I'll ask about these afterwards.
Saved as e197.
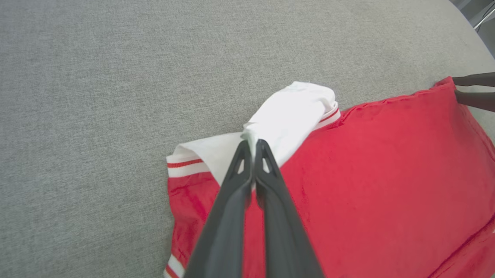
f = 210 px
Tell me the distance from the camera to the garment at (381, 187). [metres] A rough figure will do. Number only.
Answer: 0.22
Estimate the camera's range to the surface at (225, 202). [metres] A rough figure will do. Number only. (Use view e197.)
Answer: 0.07
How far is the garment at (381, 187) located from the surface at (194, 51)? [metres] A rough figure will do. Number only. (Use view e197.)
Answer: 0.24
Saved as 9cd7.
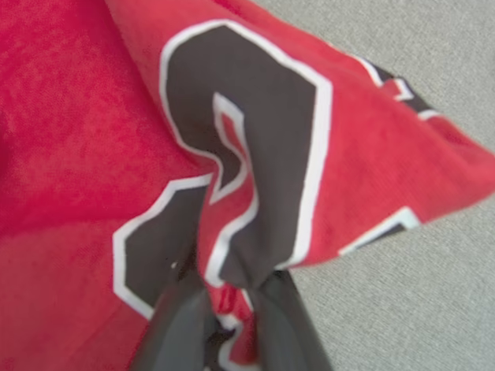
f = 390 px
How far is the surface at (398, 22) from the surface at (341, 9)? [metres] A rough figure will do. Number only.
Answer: 0.04
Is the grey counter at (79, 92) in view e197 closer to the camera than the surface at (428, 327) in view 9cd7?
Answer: yes
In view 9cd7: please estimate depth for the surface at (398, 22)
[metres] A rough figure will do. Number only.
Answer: 0.25
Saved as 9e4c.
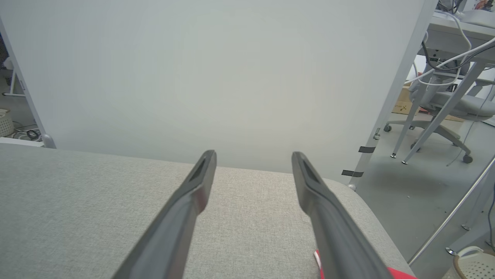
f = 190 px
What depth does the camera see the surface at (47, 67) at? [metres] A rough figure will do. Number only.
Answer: 0.60
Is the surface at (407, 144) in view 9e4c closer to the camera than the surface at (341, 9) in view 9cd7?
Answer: no
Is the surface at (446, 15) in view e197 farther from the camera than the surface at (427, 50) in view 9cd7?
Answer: yes
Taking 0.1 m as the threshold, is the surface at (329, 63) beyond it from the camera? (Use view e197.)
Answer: yes
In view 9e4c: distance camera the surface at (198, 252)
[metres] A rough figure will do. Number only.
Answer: 0.26
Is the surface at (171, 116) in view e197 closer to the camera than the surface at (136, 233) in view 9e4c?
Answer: yes
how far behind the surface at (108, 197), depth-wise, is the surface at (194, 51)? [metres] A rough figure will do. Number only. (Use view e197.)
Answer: 0.06
